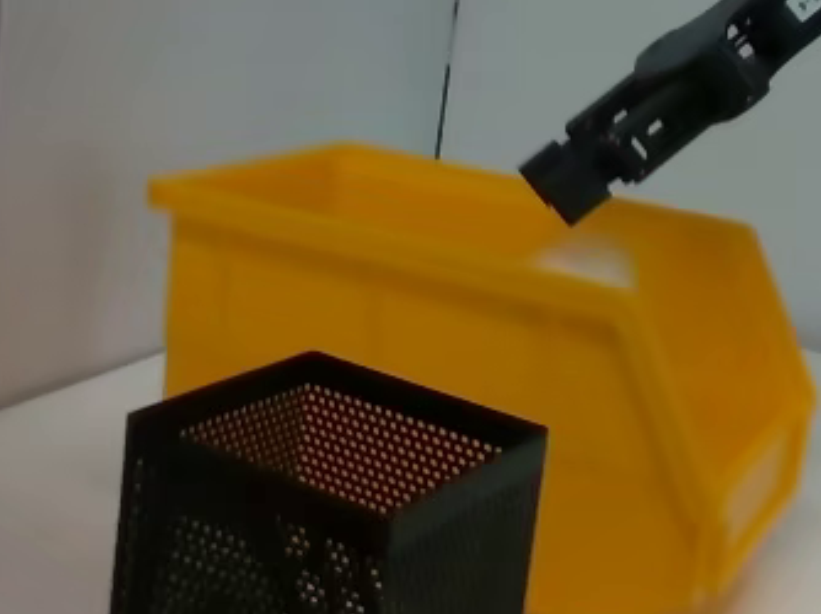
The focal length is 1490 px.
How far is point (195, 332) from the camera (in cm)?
53.4
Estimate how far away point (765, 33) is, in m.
0.498
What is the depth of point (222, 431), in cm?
36.8
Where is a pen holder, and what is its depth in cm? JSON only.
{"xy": [330, 516], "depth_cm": 30.8}
